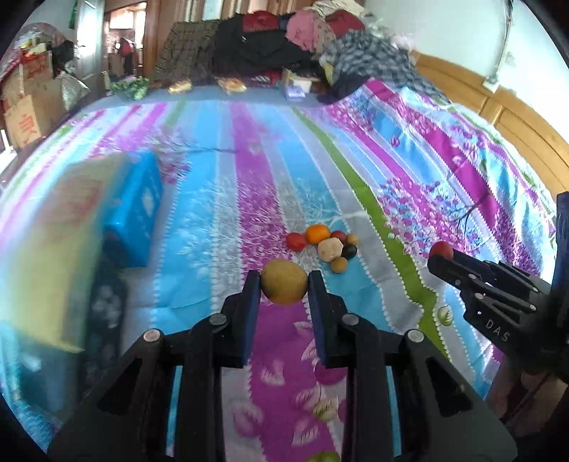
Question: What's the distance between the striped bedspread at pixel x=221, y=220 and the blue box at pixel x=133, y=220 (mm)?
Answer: 141 mm

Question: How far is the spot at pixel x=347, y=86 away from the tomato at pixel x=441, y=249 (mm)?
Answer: 961 mm

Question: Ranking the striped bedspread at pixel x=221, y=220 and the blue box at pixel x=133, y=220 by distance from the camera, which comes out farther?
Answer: The striped bedspread

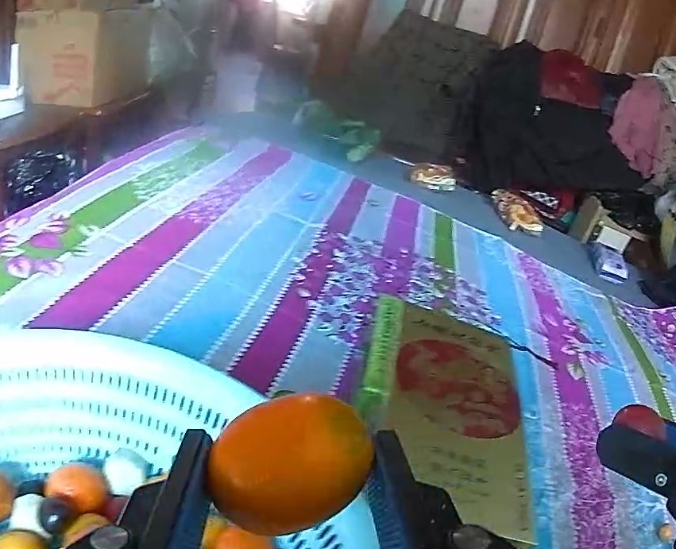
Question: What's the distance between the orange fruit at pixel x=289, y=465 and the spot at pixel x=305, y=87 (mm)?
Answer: 2373 mm

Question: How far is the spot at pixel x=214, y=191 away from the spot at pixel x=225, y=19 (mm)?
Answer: 1850 mm

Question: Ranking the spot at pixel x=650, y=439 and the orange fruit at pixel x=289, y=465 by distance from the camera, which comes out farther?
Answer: The spot at pixel x=650, y=439

